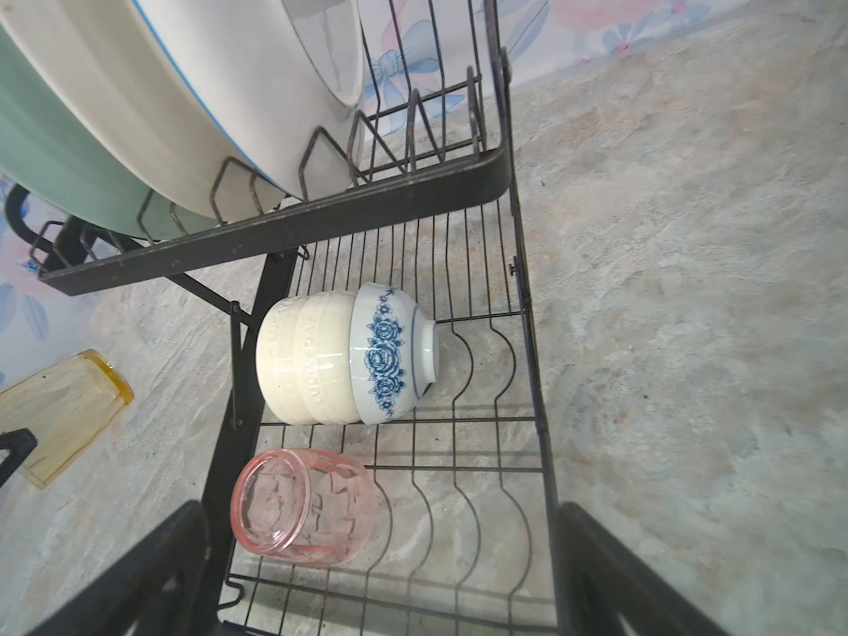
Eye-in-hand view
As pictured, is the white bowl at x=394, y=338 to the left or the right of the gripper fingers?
right

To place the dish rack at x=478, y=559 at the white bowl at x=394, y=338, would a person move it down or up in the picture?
up

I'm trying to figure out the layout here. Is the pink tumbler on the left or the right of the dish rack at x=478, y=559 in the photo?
left

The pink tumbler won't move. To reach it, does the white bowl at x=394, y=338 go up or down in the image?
down

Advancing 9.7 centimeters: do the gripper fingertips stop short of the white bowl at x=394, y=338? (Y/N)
Y

